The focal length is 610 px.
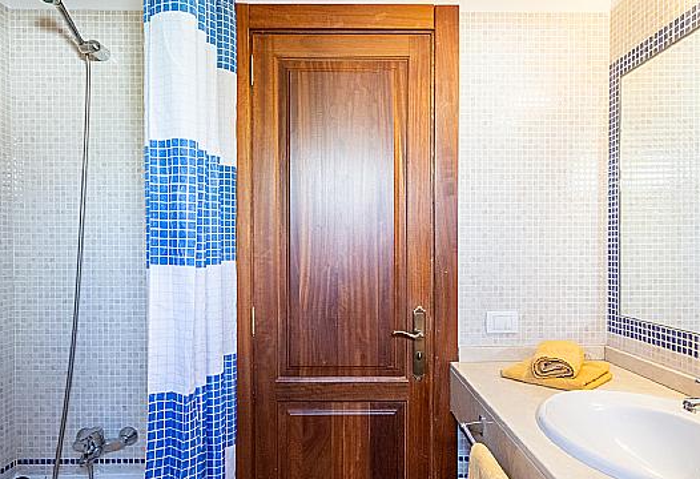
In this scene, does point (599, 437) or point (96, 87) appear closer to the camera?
point (599, 437)

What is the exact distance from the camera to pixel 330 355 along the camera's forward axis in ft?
7.85

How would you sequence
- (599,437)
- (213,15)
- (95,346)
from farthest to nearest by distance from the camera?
(95,346) → (213,15) → (599,437)

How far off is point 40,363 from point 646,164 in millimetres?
2360

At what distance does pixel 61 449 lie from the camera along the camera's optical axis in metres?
2.33

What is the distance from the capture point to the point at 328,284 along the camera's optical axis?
2.39 metres

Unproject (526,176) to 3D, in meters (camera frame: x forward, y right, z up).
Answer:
(2.38, 0.69, 0.25)

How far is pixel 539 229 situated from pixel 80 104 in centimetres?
186

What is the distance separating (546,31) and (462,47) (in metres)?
0.33

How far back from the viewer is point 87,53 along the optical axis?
2265 millimetres

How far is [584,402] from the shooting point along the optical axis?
171cm

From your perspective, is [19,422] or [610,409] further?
[19,422]

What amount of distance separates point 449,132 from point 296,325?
962 millimetres

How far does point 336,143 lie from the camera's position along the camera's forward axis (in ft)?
7.82

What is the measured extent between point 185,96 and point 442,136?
3.52 ft

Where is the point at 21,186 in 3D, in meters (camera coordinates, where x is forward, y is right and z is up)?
(2.36, -1.27, 0.20)

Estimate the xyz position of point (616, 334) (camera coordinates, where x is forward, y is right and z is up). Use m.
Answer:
(2.31, 1.01, -0.36)

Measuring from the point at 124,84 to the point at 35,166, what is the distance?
473 mm

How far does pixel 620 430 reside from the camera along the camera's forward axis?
64.0 inches

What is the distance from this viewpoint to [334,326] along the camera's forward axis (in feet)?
7.84

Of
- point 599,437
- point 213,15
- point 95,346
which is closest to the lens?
point 599,437

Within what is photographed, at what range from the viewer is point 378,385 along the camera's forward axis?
7.82ft

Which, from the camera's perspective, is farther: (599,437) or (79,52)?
(79,52)
